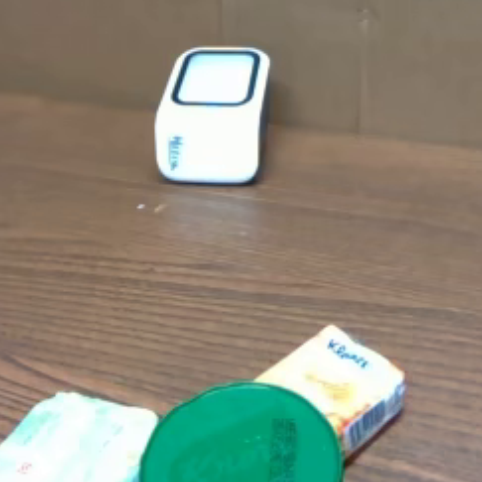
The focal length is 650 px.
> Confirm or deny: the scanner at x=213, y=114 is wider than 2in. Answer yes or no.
yes
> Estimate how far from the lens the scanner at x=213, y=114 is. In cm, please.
Maybe 54.1cm.
